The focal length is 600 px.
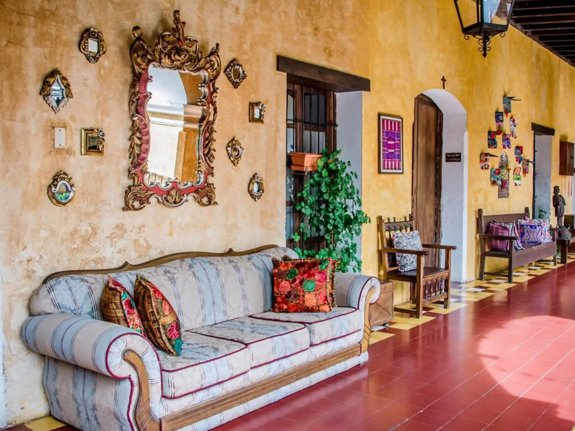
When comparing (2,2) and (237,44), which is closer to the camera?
(2,2)

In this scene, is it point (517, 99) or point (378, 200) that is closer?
point (378, 200)

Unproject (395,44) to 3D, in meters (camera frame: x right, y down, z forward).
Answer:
(1.22, -1.93, 6.72)

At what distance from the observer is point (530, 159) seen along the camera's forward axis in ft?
34.7

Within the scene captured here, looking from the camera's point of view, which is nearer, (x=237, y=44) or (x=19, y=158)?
(x=19, y=158)

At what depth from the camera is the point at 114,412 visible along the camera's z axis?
3198 millimetres

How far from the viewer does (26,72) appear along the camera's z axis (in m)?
3.60

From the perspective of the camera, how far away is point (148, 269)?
4109 millimetres

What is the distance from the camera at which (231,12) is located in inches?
189

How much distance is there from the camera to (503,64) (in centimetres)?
929

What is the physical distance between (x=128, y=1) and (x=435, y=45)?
4502 millimetres

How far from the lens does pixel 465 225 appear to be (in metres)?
8.29

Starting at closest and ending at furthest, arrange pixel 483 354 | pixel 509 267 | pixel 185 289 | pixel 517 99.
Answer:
1. pixel 185 289
2. pixel 483 354
3. pixel 509 267
4. pixel 517 99

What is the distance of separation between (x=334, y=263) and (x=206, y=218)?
1.05m

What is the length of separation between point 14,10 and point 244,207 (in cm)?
221

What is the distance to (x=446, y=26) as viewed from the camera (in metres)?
7.68

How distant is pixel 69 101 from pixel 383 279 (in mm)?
3868

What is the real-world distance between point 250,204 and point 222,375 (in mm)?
1849

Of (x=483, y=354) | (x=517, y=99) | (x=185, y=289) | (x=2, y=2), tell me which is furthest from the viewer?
(x=517, y=99)

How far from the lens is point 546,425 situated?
3516 millimetres

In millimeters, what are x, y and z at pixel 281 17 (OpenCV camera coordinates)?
(-55, -1725, 5252)

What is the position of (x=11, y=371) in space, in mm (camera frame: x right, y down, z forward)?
(-1592, 906, 3614)

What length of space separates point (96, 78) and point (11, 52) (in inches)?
21.1
